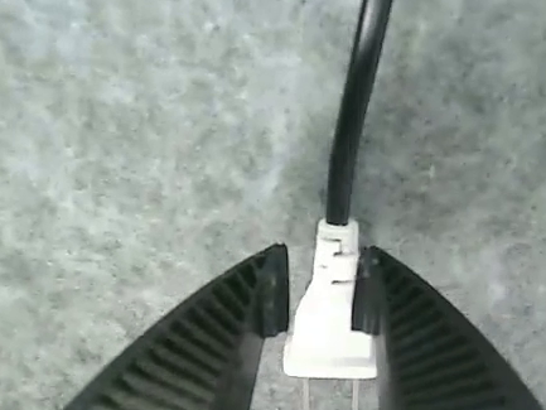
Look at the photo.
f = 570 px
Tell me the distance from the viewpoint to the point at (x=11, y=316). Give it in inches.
Along the camera's viewing axis, the point at (x=11, y=316) is 6.4 in out.
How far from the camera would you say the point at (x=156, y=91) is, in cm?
The point at (x=156, y=91) has a depth from the camera of 13.3 cm.
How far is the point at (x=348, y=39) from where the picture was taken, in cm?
The point at (x=348, y=39) sits 12.4 cm from the camera.
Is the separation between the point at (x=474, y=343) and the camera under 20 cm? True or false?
True.
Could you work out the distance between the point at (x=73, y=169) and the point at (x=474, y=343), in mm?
The point at (x=73, y=169) and the point at (x=474, y=343) sit about 100 mm from each other.
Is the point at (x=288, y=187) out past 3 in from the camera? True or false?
True.
